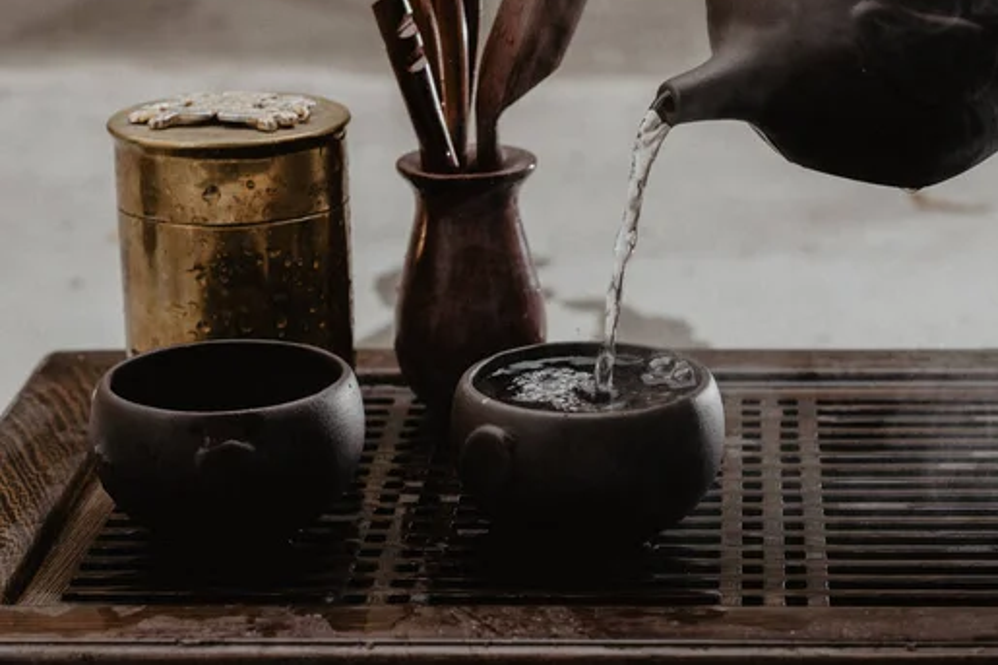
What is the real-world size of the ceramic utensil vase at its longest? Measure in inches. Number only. 4.1
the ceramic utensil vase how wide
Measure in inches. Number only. 2.0
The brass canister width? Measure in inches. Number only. 3.4
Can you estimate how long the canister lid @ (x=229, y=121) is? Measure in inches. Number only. 3.6
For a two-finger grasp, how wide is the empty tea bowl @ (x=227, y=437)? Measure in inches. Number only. 3.5
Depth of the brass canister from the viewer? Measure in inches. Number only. 41.9
